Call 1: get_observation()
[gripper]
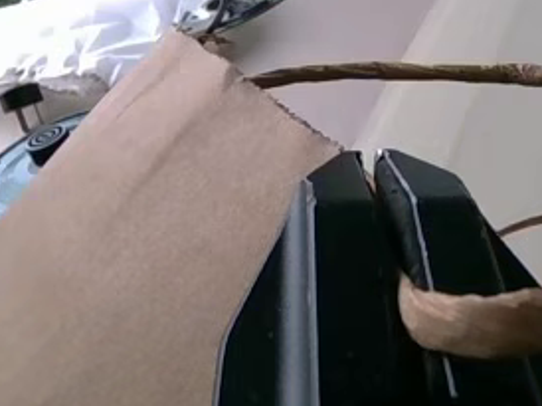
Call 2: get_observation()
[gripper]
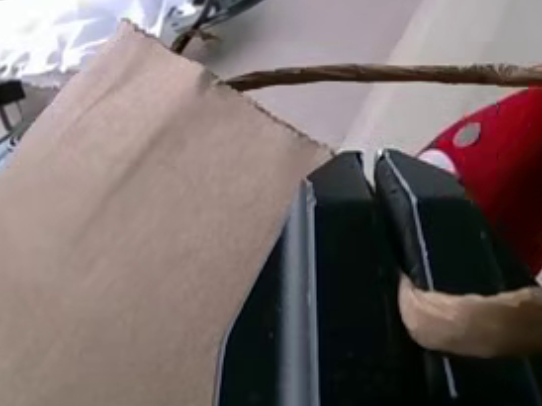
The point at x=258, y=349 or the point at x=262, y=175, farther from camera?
the point at x=262, y=175
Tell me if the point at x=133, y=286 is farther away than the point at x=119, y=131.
no
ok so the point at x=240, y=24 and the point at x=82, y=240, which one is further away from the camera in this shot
the point at x=240, y=24
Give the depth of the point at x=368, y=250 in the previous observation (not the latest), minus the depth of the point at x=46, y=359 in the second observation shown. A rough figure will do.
-0.06 m
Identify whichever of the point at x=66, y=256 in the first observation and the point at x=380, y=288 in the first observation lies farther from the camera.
the point at x=66, y=256 in the first observation
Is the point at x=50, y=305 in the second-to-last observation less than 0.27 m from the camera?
yes
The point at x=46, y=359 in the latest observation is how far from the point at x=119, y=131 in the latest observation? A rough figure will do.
0.04 m
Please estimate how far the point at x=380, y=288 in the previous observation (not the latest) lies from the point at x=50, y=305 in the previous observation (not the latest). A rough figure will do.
0.09 m
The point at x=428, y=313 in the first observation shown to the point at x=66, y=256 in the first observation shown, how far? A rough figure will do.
0.10 m
